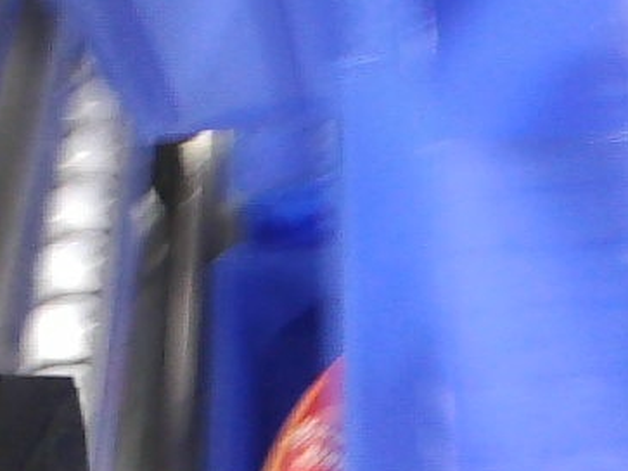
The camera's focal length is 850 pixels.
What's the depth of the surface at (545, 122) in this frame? 41.5 cm.
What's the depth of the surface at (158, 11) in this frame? 41.2 cm.
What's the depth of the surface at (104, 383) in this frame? 44.0 cm.
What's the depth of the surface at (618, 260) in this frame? 38.4 cm.
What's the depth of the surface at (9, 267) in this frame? 50.5 cm.
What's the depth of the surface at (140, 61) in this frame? 43.9 cm.
